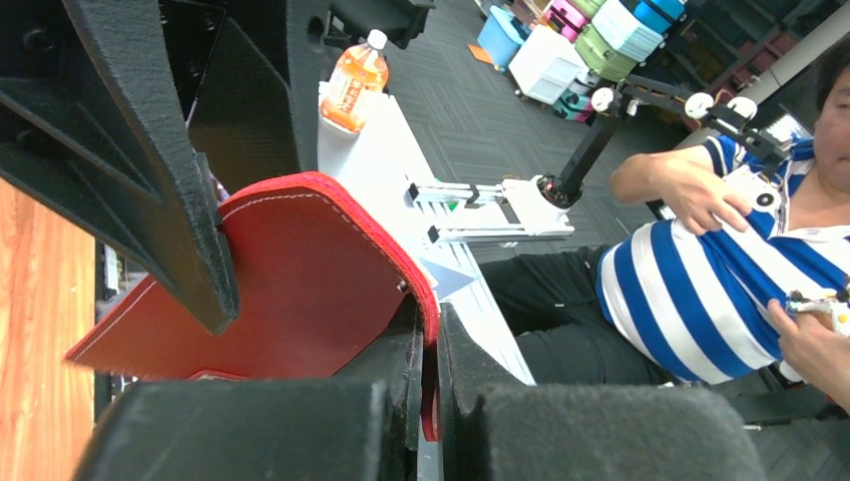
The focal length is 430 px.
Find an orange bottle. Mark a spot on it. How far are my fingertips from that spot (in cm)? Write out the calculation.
Where the fingertips would meet: pixel (430, 299), depth ≈ 14.9 cm
Orange bottle: pixel (361, 72), depth ≈ 80.1 cm
Forward = object depth − fingertip depth = 80.1 − 14.9 = 65.2 cm
Right of the fingertips ≈ -13.2 cm
Down from the fingertips ≈ -33.8 cm
Total distance = √(forward² + right² + down²) = √(65.2² + (-13.2)² + (-33.8)²) = 74.6 cm
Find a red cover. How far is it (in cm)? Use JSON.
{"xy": [323, 266], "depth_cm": 12.1}
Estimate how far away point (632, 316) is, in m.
0.944
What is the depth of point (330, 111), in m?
0.872
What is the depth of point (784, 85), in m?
3.806
